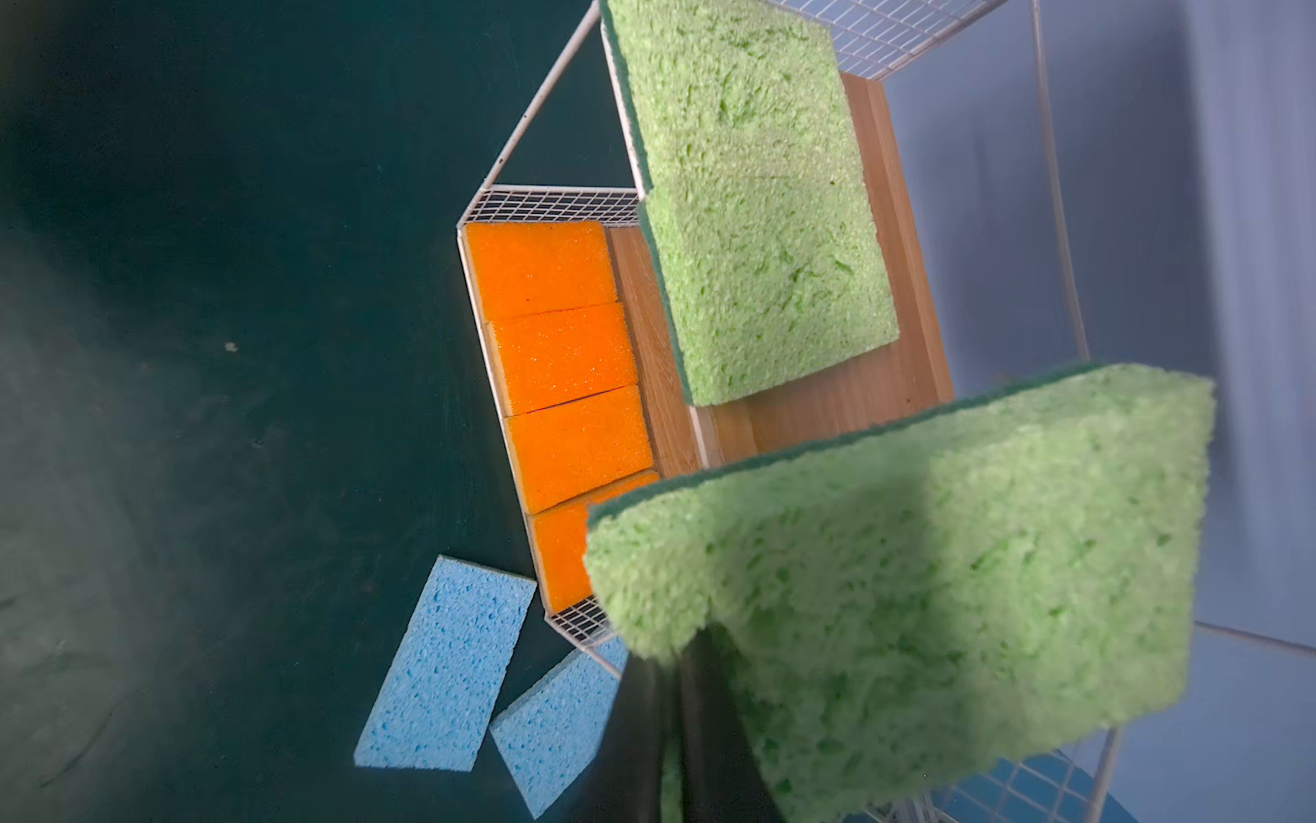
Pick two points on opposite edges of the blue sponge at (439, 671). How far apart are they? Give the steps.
True size ≈ 7.6 cm
Edge pixels: (395, 656), (497, 691)
Size in the image = √((497 - 395)² + (691 - 656)²) = 108 px
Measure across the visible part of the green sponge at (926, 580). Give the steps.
True size ≈ 6.9 cm
Edge pixels: (886, 427), (977, 770)
Size in the image = √((977 - 886)² + (770 - 427)²) = 355 px
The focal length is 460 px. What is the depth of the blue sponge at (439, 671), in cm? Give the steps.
Distance from the camera = focal length × true size / size in the image = 460 × 7.6 / 108 = 32.4 cm
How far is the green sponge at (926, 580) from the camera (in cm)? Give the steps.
Distance from the camera = focal length × true size / size in the image = 460 × 6.9 / 355 = 8.9 cm
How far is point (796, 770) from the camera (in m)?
0.089
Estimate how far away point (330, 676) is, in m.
0.298
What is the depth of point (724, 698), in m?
0.071
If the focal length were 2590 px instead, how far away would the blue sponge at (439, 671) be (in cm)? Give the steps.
Distance from the camera = focal length × true size / size in the image = 2590 × 7.6 / 108 = 182.3 cm
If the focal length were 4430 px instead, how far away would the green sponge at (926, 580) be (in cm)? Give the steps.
Distance from the camera = focal length × true size / size in the image = 4430 × 6.9 / 355 = 86.1 cm
